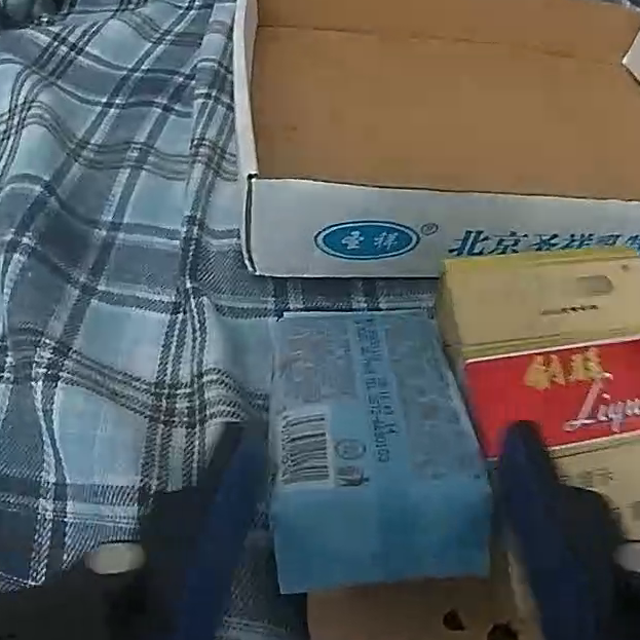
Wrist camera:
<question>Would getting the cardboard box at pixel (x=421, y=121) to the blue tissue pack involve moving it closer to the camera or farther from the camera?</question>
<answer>Closer</answer>
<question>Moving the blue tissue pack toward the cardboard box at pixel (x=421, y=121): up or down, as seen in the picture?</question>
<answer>Up</answer>
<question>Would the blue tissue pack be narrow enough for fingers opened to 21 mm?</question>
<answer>No</answer>
